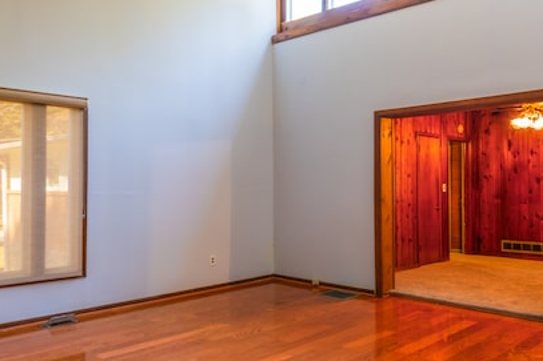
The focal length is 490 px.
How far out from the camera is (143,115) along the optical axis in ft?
16.5

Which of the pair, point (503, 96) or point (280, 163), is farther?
point (280, 163)

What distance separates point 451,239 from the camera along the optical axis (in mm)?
8563

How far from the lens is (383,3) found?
516cm

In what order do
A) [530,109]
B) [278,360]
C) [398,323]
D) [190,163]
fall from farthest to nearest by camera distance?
[530,109]
[190,163]
[398,323]
[278,360]

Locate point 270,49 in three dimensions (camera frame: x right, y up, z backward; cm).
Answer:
(-1, 170, -632)

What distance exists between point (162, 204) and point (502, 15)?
3.77 m

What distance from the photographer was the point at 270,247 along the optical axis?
627 centimetres

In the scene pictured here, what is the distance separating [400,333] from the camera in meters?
3.95

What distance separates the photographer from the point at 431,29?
4822mm

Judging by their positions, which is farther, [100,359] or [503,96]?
[503,96]

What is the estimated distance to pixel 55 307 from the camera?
442cm

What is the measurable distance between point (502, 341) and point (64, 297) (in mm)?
3736

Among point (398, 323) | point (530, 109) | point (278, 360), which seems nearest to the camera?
point (278, 360)

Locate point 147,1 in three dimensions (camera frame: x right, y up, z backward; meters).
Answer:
(-1.28, 1.85, -5.07)

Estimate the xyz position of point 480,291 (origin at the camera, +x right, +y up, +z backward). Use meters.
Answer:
(2.33, -1.23, -5.36)

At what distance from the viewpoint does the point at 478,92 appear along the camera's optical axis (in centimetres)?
450

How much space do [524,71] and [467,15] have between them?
2.60ft

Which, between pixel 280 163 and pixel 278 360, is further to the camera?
pixel 280 163

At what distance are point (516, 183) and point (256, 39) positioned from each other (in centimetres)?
497

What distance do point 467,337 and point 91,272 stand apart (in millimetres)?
3375

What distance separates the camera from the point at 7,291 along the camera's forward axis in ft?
13.6

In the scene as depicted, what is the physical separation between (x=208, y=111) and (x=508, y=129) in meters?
5.30
